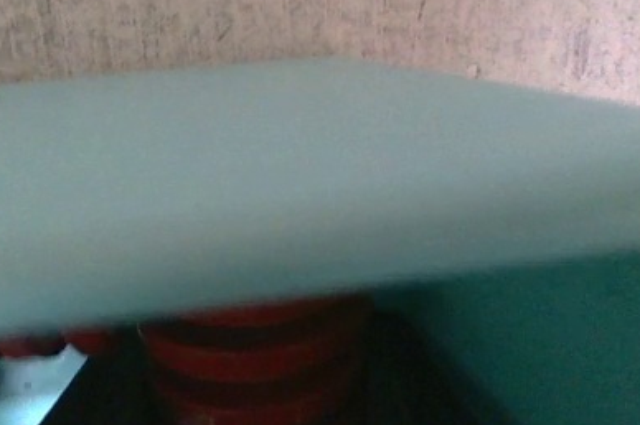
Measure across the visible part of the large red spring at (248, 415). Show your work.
Actual span ≈ 2.5 cm
Opposite edges: (157, 421), (359, 410)
Span in pixels = √((359 − 157)² + (421 − 410)²) = 202 px
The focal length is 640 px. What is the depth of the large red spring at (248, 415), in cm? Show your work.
Depth = focal length × actual span / span in pixels = 640 × 2.5 / 202 = 7.9 cm
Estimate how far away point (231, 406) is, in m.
0.073
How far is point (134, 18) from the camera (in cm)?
8.8
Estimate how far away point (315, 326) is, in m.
0.075
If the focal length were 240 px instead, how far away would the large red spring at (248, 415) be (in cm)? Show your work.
Depth = focal length × actual span / span in pixels = 240 × 2.5 / 202 = 3.0 cm
